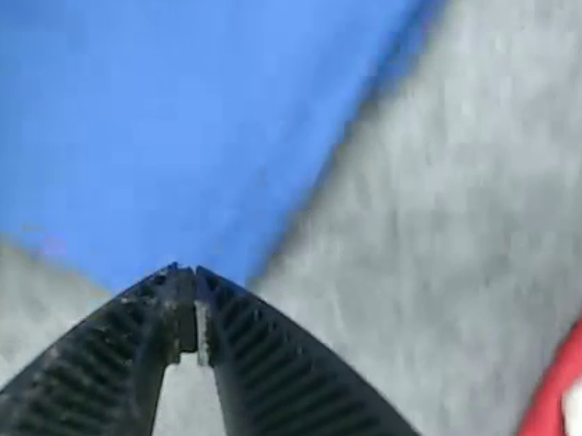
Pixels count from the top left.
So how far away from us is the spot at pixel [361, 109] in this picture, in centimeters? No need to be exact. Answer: 18 centimeters
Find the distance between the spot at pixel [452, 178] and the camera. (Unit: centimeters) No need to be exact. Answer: 19 centimeters
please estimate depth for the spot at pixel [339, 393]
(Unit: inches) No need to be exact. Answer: 4 inches
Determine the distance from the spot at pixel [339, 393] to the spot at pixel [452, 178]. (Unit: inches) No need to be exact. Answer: 4 inches
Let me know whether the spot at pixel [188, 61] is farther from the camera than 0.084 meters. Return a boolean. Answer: True
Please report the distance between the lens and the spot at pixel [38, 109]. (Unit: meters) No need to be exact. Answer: 0.17 meters
